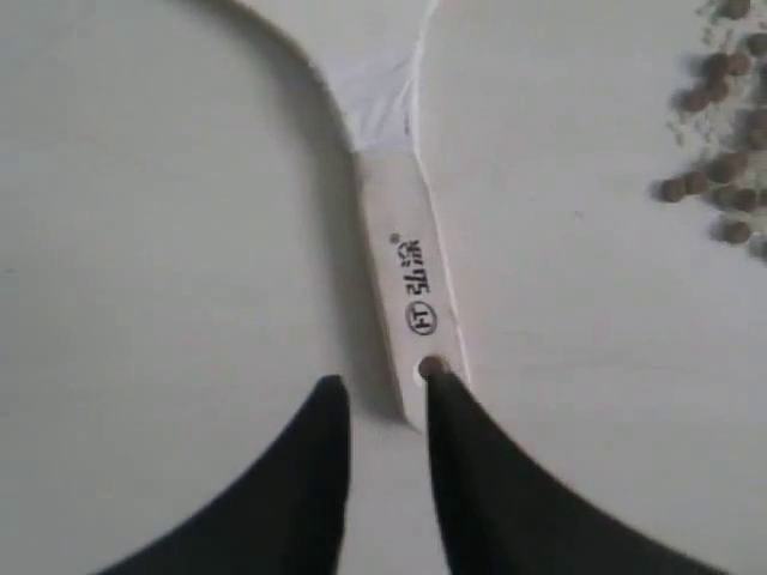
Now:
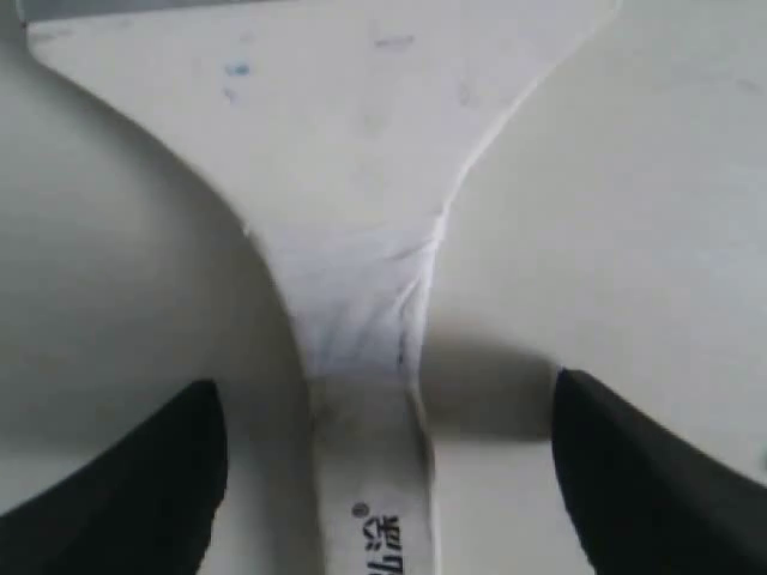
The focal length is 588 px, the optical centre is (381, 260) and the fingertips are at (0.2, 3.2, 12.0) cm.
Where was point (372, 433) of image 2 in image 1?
[395, 184]
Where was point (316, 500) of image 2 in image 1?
[367, 235]
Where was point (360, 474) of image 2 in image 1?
[391, 213]
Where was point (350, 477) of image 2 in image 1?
[386, 215]
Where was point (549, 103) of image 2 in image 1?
out of view
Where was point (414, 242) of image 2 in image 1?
[404, 57]
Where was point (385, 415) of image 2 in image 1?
[401, 171]
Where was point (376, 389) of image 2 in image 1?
[394, 154]
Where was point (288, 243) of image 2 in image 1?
[333, 64]
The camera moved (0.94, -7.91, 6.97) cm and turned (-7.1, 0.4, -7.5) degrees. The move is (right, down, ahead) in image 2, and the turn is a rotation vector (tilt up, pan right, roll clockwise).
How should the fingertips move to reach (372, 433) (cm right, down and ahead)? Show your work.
In image 1: (395, 184)
Lens distortion: small
Corrected for the turn = (395, 184) rotated by (7.1, -0.4, 7.5) degrees = (406, 111)
Disparity in y = 111 - 433 = -322 px
Pixels from centre = 111 - 260 = -149 px
Depth = (focal length * move down - pixels from centre * move ahead) / disparity = (588 * (-7.91) - (-149) * 6.97) / (-322) = (-4651.08 - (-1038.53)) / (-322) = -3612.55 / (-322) = 11.2 cm
Right of the camera = (x - centre x) * depth / focal length = (372 - 381) * 11.2 / 588 = -0.2 cm
Down from the camera = (y - centre y) * depth / focal length = (433 - 260) * 11.2 / 588 = 3.3 cm
From the fingertips = (right, down, depth) - fingertips = (-0.2, 3.3, 11.2) - (0.2, 3.2, 12.0) = (-0.4, 0.1, -0.8) cm
Is that point where the fingertips would close? yes
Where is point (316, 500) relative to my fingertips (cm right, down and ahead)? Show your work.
In image 1: (367, 235)
Lens distortion: small
Corrected for the turn = (367, 235) rotated by (7.1, -0.4, 7.5) degrees = (371, 160)
Disparity in y = 160 - 500 = -340 px
Pixels from centre = 160 - 260 = -100 px
Depth = (focal length * move down - pixels from centre * move ahead) / disparity = (588 * (-7.91) - (-100) * 6.97) / (-340) = (-4651.08 - (-697)) / (-340) = -3954.08 / (-340) = 11.6 cm
Right of the camera = (x - centre x) * depth / focal length = (316 - 381) * 11.6 / 588 = -1.3 cm
Down from the camera = (y - centre y) * depth / focal length = (500 - 260) * 11.6 / 588 = 4.7 cm
From the fingertips = (right, down, depth) - fingertips = (-1.3, 4.7, 11.6) - (0.2, 3.2, 12.0) = (-1.5, 1.5, -0.4) cm
Is that point where the fingertips would close? maybe
